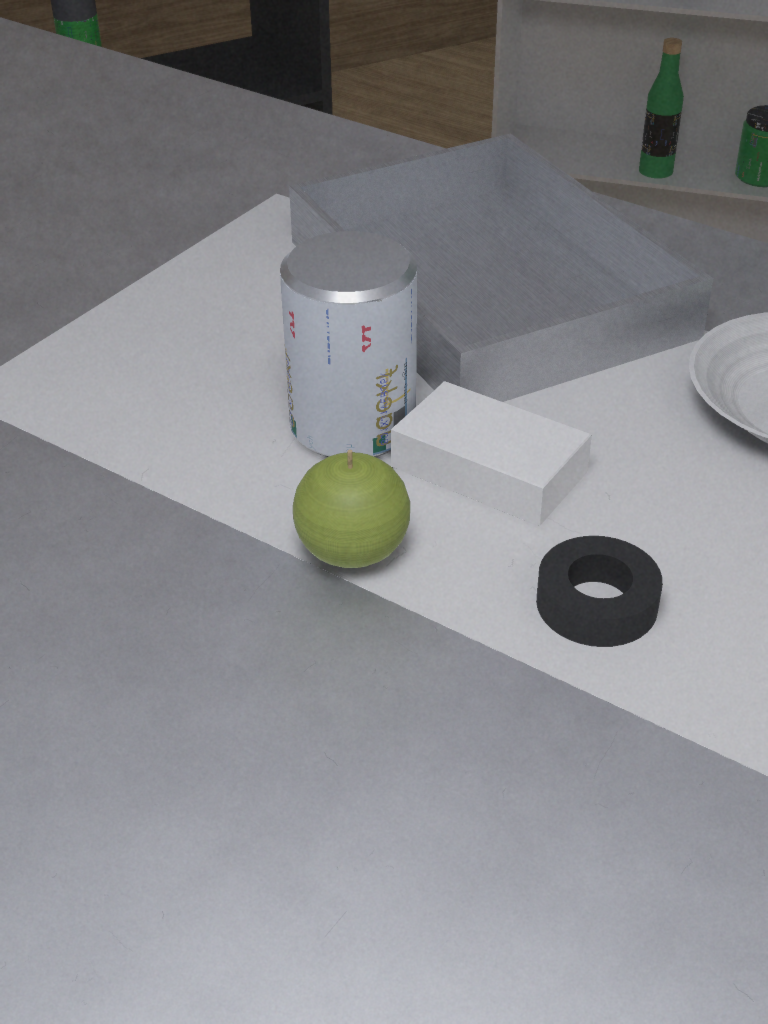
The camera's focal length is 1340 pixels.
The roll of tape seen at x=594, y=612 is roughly 5.9 centimetres across.
